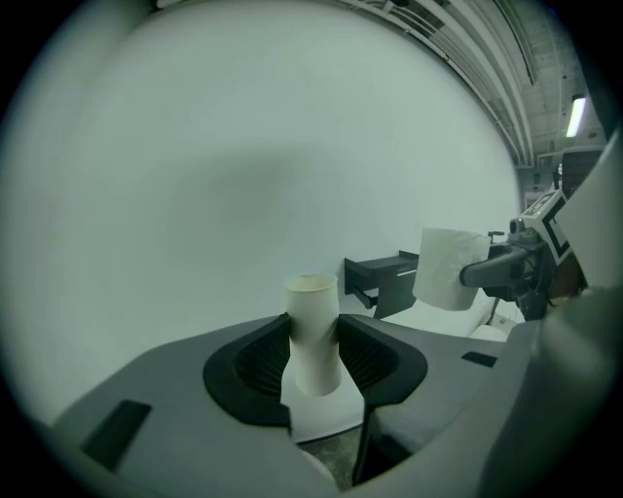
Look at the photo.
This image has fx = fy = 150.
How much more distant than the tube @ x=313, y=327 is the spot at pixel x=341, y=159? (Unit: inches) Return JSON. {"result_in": 8.7}
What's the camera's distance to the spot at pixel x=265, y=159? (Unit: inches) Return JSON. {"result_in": 10.5}
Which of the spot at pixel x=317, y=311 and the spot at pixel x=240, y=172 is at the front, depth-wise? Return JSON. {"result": "spot at pixel x=317, y=311"}
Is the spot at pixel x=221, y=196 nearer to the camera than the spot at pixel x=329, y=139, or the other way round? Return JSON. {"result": "spot at pixel x=221, y=196"}
